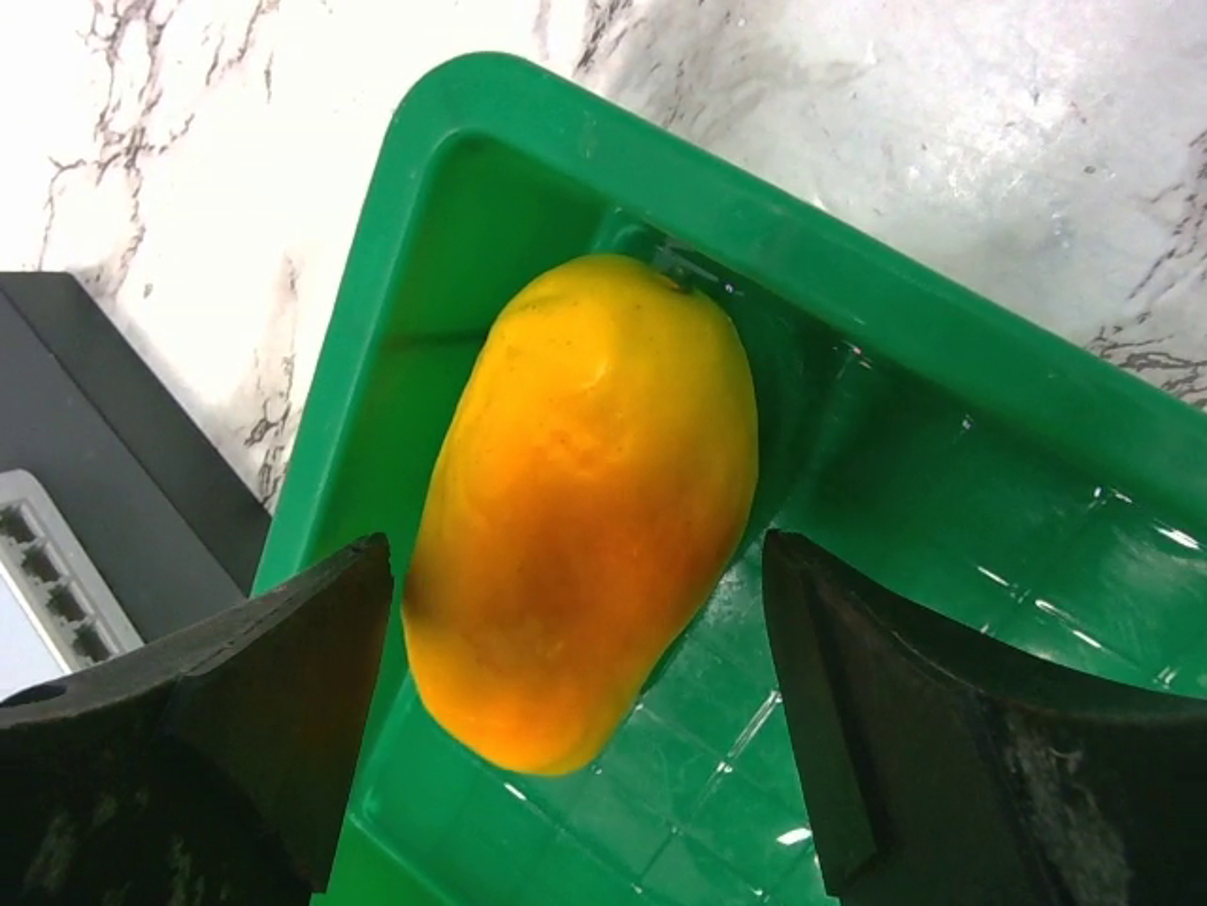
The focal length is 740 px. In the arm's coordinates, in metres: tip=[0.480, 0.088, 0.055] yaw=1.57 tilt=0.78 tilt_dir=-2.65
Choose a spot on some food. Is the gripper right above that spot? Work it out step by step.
Food: pixel (596, 472)
Where the gripper would land: (580, 555)
Gap right in the picture ≈ 0.014 m
Gap up in the picture ≈ 0.022 m
Picture right, in the arm's axes = (cos(yaw), sin(yaw)) = (cos(1.57), sin(1.57)) = (0.001, 1.000)
Picture up, in the arm's axes = (-sin(yaw), cos(yaw)) = (-1.000, 0.001)
Move = gap right × picture right + gap up × picture up = 0.014 × (0.001, 1.000) + 0.022 × (-1.000, 0.001) = (-0.022, 0.014) m
Target = tip + move = (0.480, 0.088) + (-0.022, 0.014) = (0.458, 0.102) m
Distance to move = √((-0.022)² + 0.014²) = 0.026 m
Lined up (within 0.02 m)? 0.026 ≥ 0.02, so no
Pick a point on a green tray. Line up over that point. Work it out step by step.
Green tray: pixel (983, 467)
Where the gripper would land: (580, 555)
Gap right in the picture ≈ 0.072 m
Gap up in the picture ≈ 0.016 m
Picture right, in the arm's axes = (cos(yaw), sin(yaw)) = (cos(1.57), sin(1.57)) = (0.001, 1.000)
Picture up, in the arm's axes = (-sin(yaw), cos(yaw)) = (-1.000, 0.001)
Move = gap right × picture right + gap up × picture up = 0.072 × (0.001, 1.000) + 0.016 × (-1.000, 0.001) = (-0.016, 0.072) m
Target = tip + move = (0.480, 0.088) + (-0.016, 0.072) = (0.464, 0.160) m
Distance to move = √((-0.016)² + 0.072²) = 0.074 m
Lined up before the move (within 0.02 m)? 0.074 ≥ 0.02, so no
